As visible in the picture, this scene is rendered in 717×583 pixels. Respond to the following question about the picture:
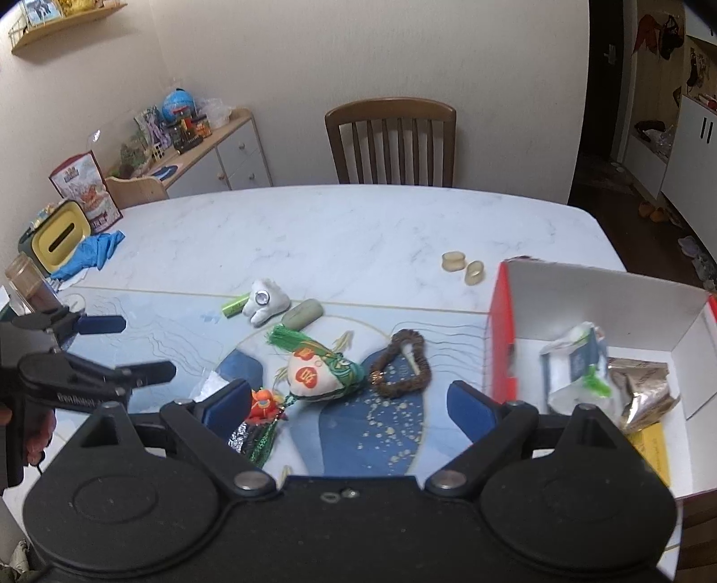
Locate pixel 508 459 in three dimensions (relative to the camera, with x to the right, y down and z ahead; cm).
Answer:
(3.8, 3.7, 6.8)

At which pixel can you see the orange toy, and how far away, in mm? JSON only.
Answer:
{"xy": [265, 399], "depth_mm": 323}

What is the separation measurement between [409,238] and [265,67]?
1018 mm

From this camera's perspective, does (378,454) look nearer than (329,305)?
Yes

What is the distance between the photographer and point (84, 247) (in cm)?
60.0

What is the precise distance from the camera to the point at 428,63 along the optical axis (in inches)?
35.45

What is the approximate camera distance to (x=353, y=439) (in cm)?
30.0

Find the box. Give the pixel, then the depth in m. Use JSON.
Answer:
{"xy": [596, 287], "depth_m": 0.265}

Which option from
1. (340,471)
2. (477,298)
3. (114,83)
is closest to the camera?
(340,471)

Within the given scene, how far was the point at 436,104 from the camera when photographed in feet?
3.068

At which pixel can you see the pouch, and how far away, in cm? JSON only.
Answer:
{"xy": [314, 375], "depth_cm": 30.6}

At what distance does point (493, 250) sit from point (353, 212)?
24.2 centimetres

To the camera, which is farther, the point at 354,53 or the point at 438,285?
the point at 354,53

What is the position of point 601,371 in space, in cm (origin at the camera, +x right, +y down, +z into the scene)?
(22.3, 5.8, 23.3)

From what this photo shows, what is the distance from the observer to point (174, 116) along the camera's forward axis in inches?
39.36

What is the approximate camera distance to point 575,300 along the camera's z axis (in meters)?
0.284

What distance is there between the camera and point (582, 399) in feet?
0.742

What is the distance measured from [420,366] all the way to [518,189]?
3.858ft

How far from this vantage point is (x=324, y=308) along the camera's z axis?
1.373ft

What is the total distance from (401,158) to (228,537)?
1.265 meters
